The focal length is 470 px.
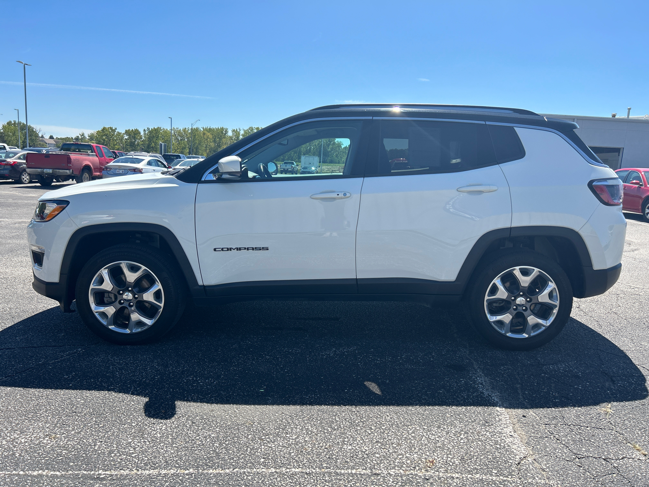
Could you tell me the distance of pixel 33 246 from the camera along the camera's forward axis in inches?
150

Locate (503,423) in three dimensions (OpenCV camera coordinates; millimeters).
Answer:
(1050, 1055, 2756)

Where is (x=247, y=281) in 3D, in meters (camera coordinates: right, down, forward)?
(-0.61, 0.30, 3.70)

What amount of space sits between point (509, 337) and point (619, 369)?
0.79 m

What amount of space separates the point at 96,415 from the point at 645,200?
15743 mm

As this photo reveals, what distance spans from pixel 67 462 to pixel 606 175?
4072mm

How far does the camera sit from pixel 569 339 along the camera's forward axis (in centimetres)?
412

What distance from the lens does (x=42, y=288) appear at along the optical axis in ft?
12.4

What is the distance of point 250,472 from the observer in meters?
2.29

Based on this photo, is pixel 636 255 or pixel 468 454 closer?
pixel 468 454

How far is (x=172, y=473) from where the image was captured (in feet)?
7.47

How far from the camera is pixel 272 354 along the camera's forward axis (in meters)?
3.63

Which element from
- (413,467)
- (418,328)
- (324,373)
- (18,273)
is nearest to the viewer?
(413,467)

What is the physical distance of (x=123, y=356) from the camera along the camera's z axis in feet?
11.8

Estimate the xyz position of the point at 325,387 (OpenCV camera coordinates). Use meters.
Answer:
(0.01, 0.96, 3.14)

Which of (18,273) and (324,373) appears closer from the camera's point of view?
(324,373)

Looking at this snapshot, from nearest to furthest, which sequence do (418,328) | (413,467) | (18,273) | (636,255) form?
(413,467) < (418,328) < (18,273) < (636,255)

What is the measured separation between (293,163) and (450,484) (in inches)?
97.0

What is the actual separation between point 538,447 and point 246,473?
5.10 feet

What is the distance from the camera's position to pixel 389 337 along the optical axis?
4039mm

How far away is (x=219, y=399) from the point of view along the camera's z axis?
9.78 ft

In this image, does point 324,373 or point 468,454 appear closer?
point 468,454

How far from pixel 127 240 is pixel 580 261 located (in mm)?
3678
